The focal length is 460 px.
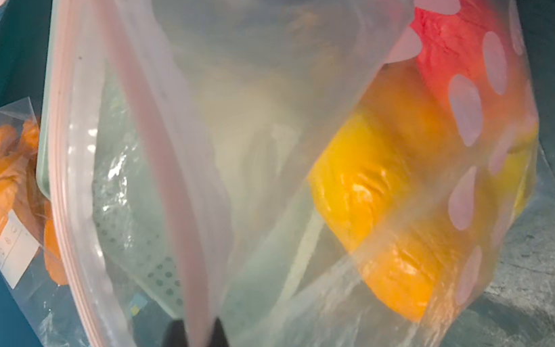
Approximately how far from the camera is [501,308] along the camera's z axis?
411mm

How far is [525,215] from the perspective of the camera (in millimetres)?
380

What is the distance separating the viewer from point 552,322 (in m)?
0.399

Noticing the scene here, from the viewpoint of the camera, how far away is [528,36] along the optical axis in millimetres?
340

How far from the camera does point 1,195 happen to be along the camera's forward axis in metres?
0.547

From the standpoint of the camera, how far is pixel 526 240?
386 mm
